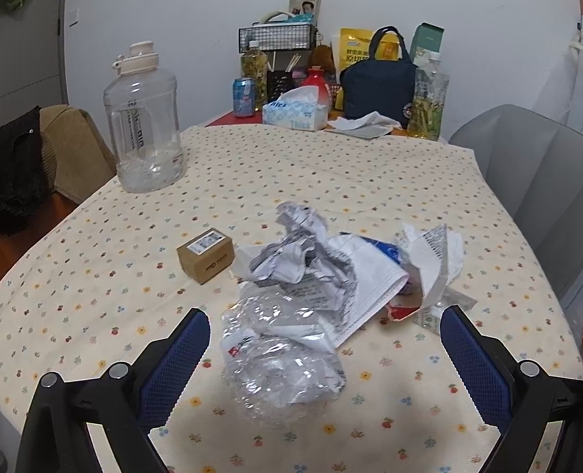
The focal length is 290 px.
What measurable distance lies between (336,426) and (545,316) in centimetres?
23.2

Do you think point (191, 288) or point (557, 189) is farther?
point (557, 189)

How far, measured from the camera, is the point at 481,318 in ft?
0.684

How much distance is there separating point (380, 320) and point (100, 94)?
164.2 centimetres

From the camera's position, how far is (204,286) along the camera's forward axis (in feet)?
0.824

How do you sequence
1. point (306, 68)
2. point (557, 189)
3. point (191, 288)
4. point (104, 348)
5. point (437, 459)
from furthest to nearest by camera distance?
point (306, 68) > point (557, 189) > point (191, 288) > point (104, 348) > point (437, 459)

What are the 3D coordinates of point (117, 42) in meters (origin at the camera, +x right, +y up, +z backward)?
(-0.879, 0.915, -0.972)

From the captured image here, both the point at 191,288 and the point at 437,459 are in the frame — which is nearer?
the point at 437,459

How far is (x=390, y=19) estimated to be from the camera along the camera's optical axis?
776mm

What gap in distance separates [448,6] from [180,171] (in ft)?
3.504

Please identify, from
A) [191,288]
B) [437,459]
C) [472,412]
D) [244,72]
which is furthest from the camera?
[244,72]

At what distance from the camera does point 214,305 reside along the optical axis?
235 mm

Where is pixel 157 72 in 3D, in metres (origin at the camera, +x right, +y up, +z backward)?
(-0.204, 0.236, -0.342)

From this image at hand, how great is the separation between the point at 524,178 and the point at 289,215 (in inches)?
25.99

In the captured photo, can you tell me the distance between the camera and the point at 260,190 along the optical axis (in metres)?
0.398

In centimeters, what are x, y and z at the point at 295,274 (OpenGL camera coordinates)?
(0.2, -2.2, -16.8)

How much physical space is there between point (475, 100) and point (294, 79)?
70.5 cm

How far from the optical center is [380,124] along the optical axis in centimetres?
69.5

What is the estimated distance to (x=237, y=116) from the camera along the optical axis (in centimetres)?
77.9

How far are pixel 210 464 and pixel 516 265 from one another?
13.94 inches

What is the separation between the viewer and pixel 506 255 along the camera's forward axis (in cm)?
27.7

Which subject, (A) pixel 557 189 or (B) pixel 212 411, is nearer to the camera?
(B) pixel 212 411

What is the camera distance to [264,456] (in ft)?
0.444
